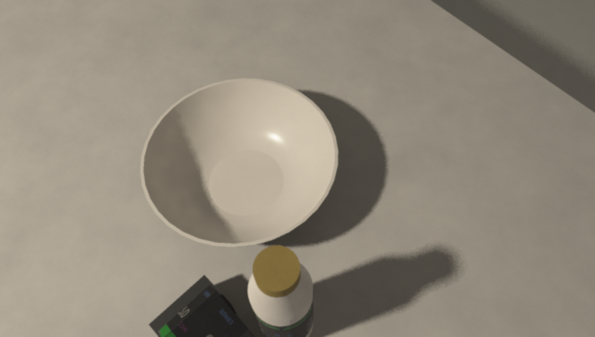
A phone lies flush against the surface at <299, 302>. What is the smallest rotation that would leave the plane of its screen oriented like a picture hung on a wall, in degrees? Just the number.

20

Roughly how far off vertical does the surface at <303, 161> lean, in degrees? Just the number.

48

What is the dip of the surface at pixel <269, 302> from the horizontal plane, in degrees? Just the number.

70

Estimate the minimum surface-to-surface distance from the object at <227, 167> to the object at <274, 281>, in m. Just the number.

0.031

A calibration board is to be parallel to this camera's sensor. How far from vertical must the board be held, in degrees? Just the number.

59

